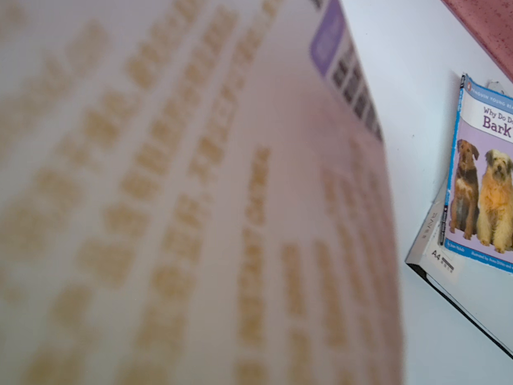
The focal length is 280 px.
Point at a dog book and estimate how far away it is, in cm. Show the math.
Position in the image: (492, 215)
Edge pixels: (487, 264), (511, 98)
Apparent size = sqrt((511 - 487)^2 + (264 - 98)^2) = 168 px
Physical size: about 22.7 cm
Distance from the camera = focal length * physical size / apparent size = 280 * 22.7 / 168 = 37.8 cm
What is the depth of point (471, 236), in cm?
35.0
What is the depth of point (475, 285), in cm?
35.2
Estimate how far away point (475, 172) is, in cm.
36.8
